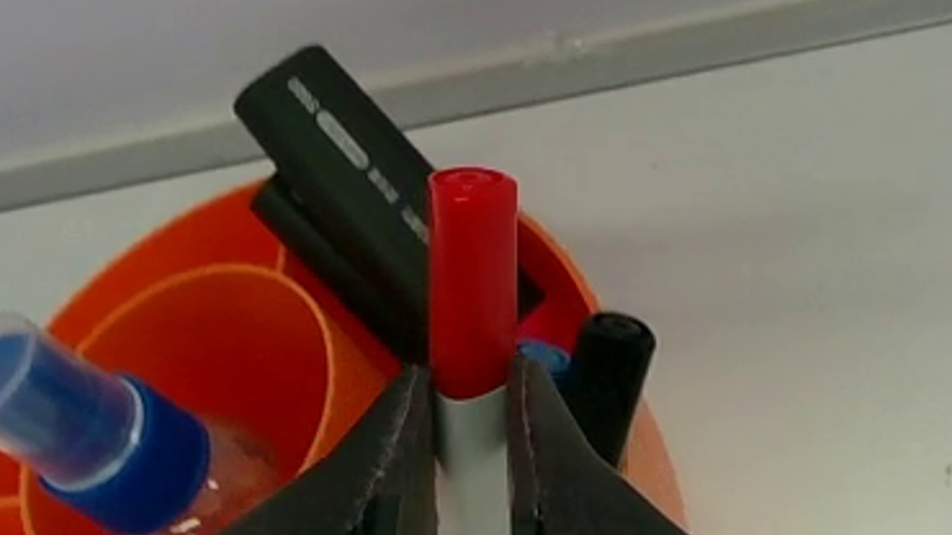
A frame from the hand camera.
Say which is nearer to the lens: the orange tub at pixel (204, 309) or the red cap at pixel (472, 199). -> The red cap, it seems.
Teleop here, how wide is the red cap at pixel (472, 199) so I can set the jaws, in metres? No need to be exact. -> Approximately 0.01m.
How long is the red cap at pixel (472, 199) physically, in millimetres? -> 32mm or so.
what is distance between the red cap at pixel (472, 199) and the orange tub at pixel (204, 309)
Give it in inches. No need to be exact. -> About 3in.
